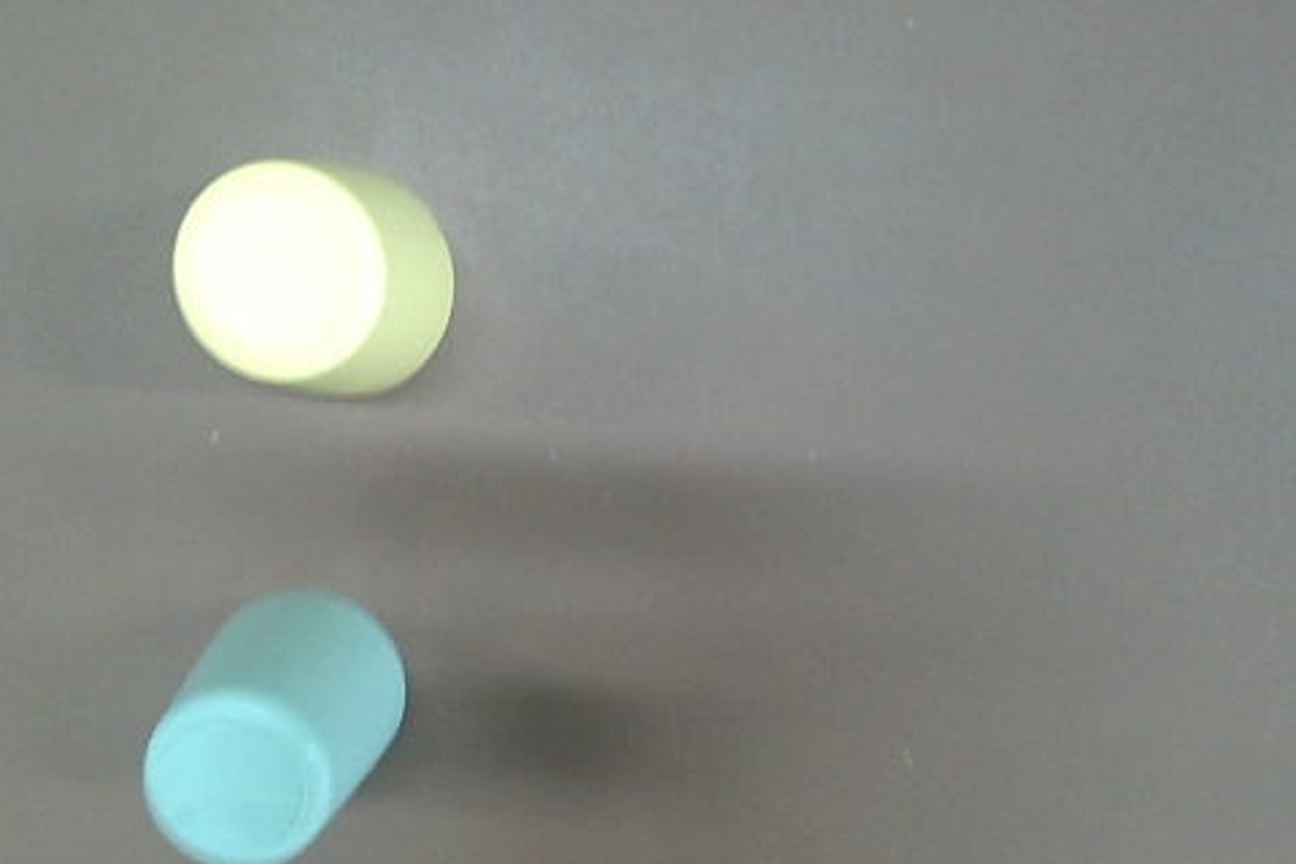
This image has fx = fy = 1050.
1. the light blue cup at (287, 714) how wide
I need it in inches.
approx. 2.3 inches
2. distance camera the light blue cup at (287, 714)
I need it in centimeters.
approx. 30.0 centimeters
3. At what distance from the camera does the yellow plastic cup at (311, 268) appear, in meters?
approx. 0.273 meters
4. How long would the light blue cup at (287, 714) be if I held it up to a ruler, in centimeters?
approx. 10.1 centimeters
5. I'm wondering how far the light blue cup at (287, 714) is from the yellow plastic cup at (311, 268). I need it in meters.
approx. 0.124 meters
